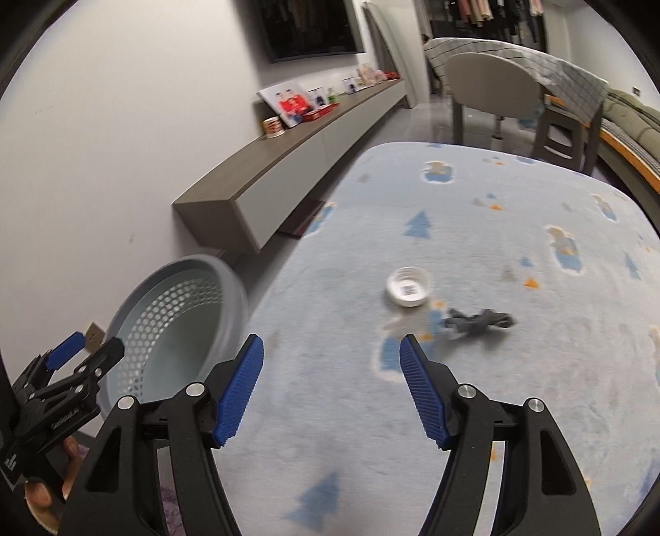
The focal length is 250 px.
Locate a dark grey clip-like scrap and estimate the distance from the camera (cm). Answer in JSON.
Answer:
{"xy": [481, 322], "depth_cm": 17.7}

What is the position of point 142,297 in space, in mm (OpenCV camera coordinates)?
(-302, 25, 324)

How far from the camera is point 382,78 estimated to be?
1825 millimetres

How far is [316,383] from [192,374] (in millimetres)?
352

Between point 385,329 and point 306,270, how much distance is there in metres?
0.113

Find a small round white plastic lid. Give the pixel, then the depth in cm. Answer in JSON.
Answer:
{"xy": [408, 287], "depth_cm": 23.5}

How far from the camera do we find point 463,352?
0.182 meters

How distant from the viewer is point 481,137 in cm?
158.5

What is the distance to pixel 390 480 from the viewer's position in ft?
0.432

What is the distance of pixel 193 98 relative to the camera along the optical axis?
0.643 meters

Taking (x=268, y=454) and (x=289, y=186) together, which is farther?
(x=289, y=186)

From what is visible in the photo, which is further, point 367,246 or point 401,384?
point 367,246

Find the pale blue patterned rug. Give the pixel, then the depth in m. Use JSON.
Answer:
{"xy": [474, 248], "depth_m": 0.249}

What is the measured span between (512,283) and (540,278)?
0.136ft

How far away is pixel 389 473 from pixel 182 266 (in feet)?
1.173

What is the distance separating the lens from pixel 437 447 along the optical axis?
0.458 ft

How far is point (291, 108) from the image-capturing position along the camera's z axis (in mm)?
971

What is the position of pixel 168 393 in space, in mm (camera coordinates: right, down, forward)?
(-288, 197, 348)

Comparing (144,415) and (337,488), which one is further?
(337,488)

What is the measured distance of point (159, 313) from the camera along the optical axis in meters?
0.351
